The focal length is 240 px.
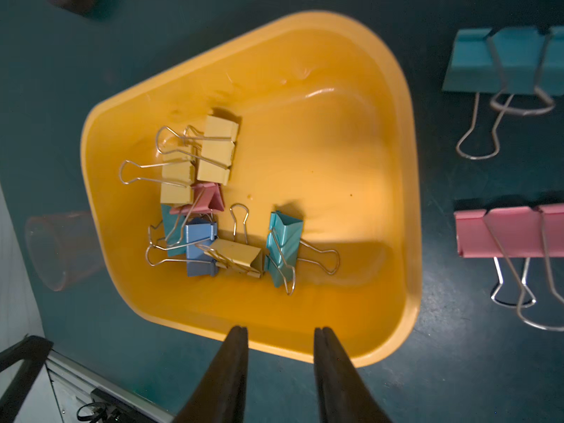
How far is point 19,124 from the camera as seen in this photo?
0.365 metres

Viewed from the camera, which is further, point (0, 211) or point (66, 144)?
point (0, 211)

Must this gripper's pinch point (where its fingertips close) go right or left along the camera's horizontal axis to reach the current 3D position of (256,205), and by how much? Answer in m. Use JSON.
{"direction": "left", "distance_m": 0.019}

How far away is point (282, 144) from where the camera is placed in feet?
0.604

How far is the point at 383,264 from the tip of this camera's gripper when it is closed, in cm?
10.3

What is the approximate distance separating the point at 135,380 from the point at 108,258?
0.905 feet

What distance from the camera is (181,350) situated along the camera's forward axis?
298mm

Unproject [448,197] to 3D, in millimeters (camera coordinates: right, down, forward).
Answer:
(102, -8, 150)

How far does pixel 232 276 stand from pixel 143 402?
312 mm

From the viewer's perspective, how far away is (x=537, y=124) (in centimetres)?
12.7

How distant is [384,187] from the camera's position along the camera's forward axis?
15.8 cm

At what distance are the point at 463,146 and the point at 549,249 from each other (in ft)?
0.207

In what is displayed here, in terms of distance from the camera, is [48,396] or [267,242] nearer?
[267,242]

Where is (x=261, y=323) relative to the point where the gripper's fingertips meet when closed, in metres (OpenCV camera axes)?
(-0.012, 0.025, 0.072)

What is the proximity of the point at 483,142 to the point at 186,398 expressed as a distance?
1.314 ft

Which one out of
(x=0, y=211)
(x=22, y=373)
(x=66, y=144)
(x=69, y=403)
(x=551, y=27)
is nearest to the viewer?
(x=551, y=27)

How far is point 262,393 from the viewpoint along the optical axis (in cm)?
25.1

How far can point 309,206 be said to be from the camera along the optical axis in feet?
0.606

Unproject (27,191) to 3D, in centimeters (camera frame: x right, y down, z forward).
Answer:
(-44.6, -3.3, 39.9)

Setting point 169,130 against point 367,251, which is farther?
point 169,130

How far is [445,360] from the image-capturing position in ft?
0.557

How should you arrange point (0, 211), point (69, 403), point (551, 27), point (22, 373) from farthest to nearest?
point (69, 403)
point (0, 211)
point (22, 373)
point (551, 27)

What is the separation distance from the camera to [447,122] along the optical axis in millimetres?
142

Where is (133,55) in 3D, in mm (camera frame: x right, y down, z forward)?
(-152, -149, 235)

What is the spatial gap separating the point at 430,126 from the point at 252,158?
12.6cm

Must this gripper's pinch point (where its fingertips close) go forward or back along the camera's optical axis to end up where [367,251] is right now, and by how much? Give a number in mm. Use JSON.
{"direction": "forward", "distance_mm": 77}

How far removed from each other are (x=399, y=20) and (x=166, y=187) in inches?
8.00
